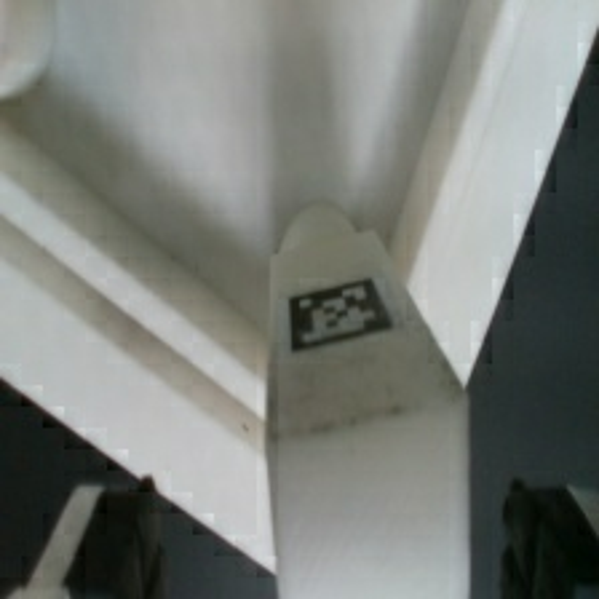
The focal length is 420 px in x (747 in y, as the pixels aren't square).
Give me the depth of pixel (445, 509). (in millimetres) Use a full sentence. From the look of it, pixel (445, 509) is 67 millimeters from the camera.
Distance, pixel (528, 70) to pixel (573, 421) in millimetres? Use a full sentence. Pixel (528, 70) and pixel (573, 421) are 96 millimeters apart.
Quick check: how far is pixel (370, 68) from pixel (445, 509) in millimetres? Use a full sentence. Pixel (370, 68) and pixel (445, 509) sit about 99 millimeters from each other.
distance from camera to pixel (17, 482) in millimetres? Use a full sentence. From where the picture was taken, pixel (17, 482) is about 161 millimeters away.
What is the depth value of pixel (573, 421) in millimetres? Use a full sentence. The camera sees pixel (573, 421) at a depth of 174 millimeters.
